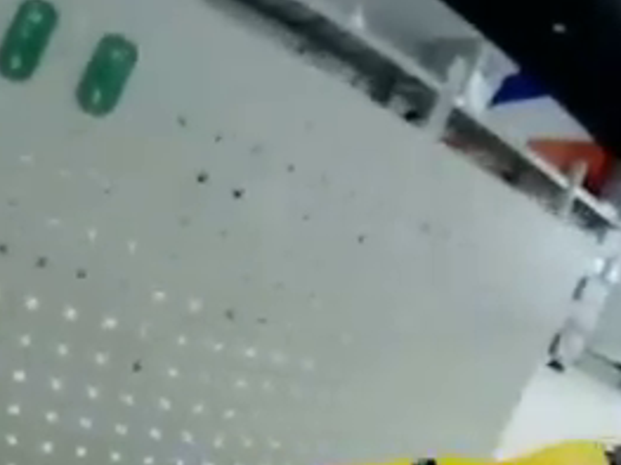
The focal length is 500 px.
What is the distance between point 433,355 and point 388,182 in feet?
0.576

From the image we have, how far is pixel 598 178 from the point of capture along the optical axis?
430.8 centimetres

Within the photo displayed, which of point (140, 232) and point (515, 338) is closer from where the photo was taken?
point (140, 232)

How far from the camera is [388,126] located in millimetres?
343

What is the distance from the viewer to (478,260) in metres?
0.428

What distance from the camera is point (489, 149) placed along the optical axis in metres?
3.496

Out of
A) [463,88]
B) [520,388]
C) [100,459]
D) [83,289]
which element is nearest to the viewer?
[83,289]

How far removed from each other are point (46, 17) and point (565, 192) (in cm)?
375.7

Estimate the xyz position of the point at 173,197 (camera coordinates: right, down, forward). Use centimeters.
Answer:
(-8.2, -2.0, 29.0)

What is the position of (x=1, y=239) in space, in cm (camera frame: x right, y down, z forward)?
(-17.8, 0.5, 24.7)

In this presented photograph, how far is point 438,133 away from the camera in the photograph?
266.8 cm

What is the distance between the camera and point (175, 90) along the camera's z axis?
0.272 m

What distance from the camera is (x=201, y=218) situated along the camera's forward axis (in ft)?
0.990

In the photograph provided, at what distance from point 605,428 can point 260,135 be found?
4.105 ft

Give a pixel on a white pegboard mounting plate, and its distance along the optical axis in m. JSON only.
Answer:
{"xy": [173, 284], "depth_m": 0.305}

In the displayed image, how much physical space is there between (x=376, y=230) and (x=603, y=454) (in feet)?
0.820

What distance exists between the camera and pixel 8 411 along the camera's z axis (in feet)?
0.888

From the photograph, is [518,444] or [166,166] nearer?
[166,166]
